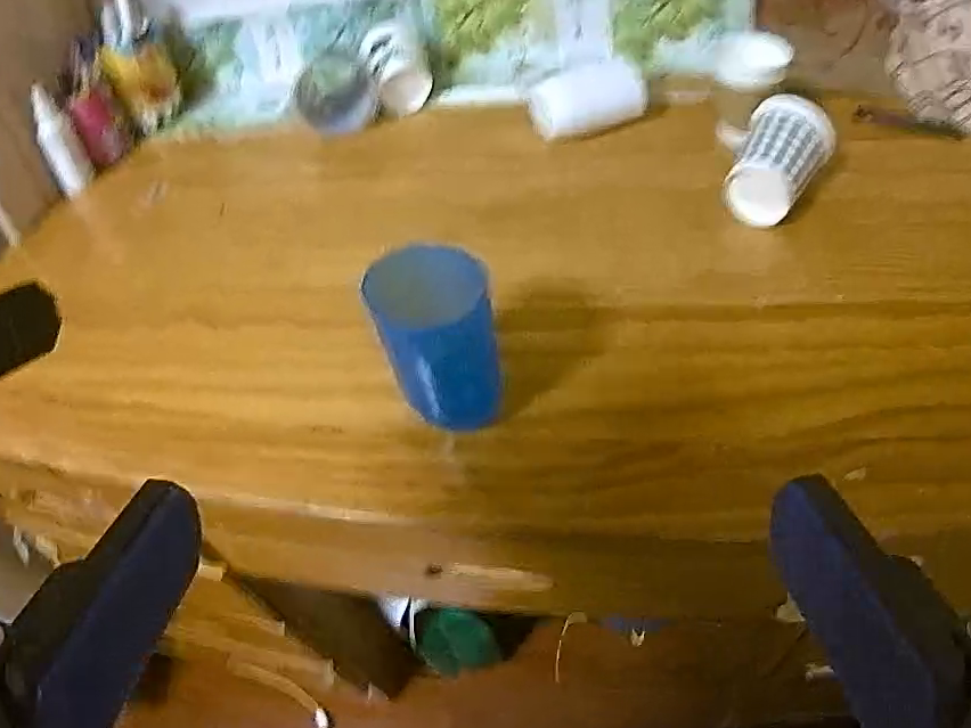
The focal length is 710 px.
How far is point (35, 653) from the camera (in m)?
0.067
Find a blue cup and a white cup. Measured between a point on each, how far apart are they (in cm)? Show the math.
Blue cup: pixel (423, 293), depth ≈ 35.9 cm
White cup: pixel (392, 51), depth ≈ 68.6 cm
Gap in the image plane ≈ 24.9 cm
Depth gap = 68.6 - 35.9 = 32.7 cm
Total distance = sqrt(gap in the image plane^2 + depth gap^2) = sqrt(24.9^2 + 32.7^2) = 41.1 cm
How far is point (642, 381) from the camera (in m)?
0.419
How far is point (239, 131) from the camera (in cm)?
74.1
